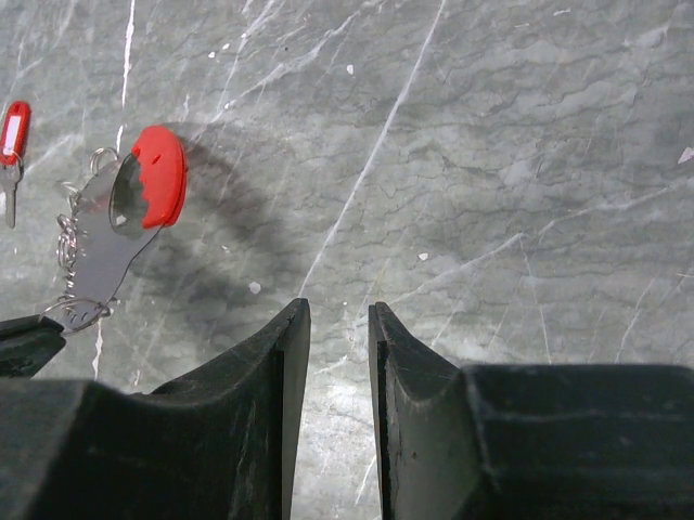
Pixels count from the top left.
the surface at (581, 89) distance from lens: 19 cm.
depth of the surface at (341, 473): 22 cm.
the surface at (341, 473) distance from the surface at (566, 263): 15 cm.
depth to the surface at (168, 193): 20 cm.
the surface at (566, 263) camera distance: 19 cm.
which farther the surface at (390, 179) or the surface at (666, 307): The surface at (390, 179).
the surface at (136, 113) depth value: 28 cm.
